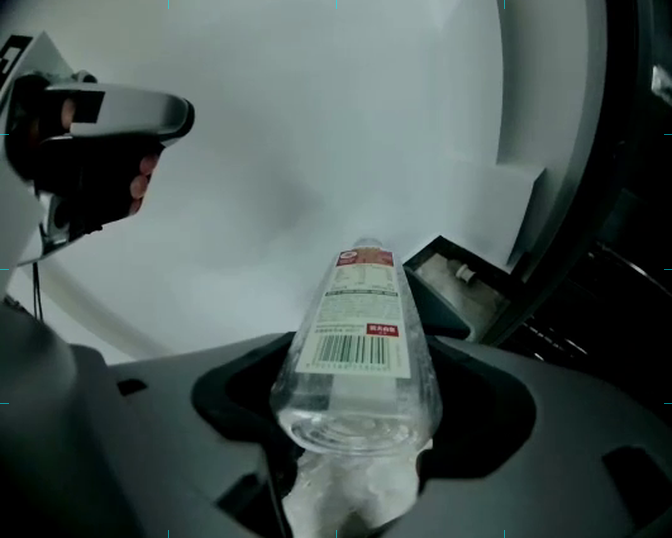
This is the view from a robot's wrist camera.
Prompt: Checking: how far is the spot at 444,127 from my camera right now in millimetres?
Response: 363 mm

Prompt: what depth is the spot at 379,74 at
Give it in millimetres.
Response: 242 mm

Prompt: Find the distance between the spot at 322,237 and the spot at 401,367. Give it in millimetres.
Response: 359 mm

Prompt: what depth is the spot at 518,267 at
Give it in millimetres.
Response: 431 mm

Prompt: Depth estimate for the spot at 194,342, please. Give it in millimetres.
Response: 393 mm

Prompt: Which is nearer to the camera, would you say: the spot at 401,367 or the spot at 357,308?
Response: The spot at 401,367

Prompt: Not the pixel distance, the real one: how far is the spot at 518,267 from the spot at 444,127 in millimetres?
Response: 470 mm

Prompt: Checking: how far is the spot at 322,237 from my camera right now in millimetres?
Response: 405 mm

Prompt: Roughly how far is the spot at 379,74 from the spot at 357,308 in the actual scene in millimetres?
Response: 409 mm

